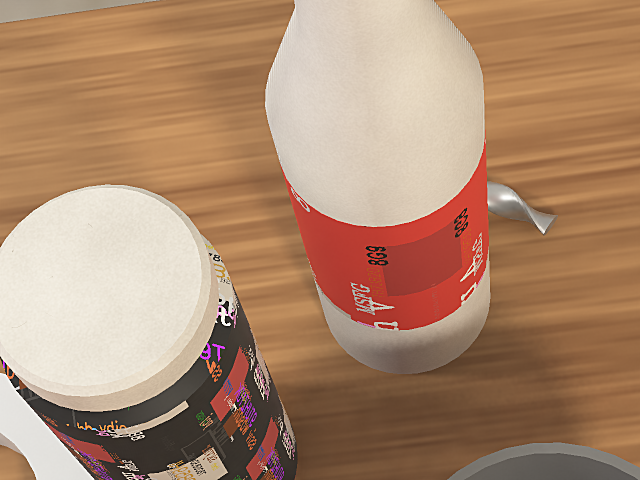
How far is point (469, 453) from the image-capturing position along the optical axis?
48.8 cm

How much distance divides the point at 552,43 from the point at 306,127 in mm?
209

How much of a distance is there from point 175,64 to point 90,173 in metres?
0.057

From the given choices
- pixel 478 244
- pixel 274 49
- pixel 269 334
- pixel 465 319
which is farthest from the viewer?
pixel 274 49

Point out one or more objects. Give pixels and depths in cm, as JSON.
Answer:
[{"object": "jar", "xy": [137, 343], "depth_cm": 35.2}]

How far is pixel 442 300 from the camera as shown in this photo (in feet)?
1.494

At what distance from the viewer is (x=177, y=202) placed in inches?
21.45

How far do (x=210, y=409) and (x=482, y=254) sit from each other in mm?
119

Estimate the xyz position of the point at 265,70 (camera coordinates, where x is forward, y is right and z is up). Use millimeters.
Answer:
(566, -21, 67)

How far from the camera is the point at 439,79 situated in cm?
36.7

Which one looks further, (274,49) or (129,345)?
(274,49)

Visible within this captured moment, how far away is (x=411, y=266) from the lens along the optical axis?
1.397 ft

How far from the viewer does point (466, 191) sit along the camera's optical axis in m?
0.407

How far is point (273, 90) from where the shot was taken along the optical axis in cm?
38.6

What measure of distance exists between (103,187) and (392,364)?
15.8 cm

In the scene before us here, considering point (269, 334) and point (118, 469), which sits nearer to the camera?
point (118, 469)

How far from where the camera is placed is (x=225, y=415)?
15.45 inches

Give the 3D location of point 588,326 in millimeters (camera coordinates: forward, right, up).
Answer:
(503, 94, -30)
